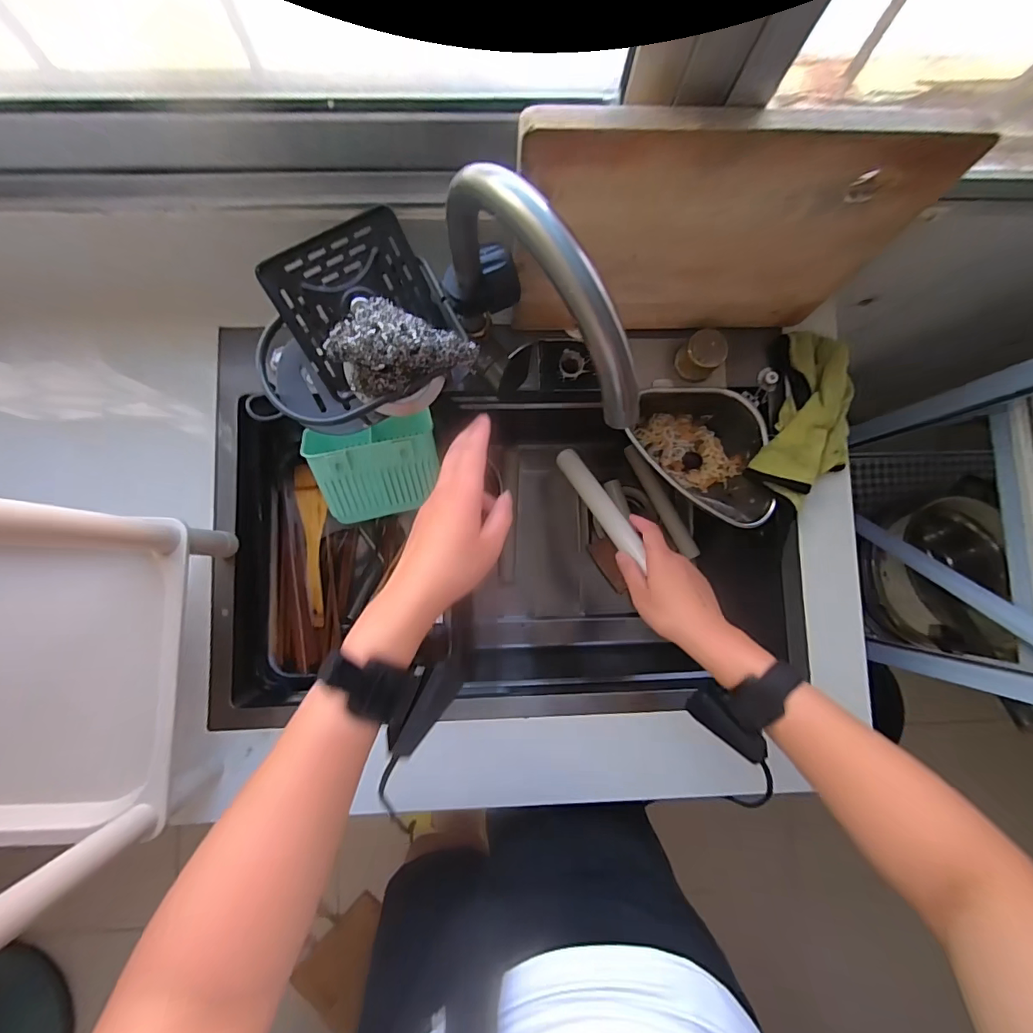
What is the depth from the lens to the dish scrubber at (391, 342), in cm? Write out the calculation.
Opposite edges: (350, 306), (474, 365)
Physical span across the line of sight ≈ 11.3 cm
Apparent span = √((474 − 350)² + (365 − 306)²) = 137 px
Focal length ≈ 480 px
Distance from the camera = focal length × physical span ÷ apparent span = 480 × 11.3 ÷ 137 = 39.6 cm
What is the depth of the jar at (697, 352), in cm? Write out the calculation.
Opposite edges: (678, 376), (723, 334)
Physical span across the line of sight ≈ 7.2 cm
Apparent span = √((723 − 678)² + (376 − 334)²) = 62 px
Distance from the camera = focal length × physical span ÷ apparent span = 480 × 7.2 ÷ 62 = 55.7 cm
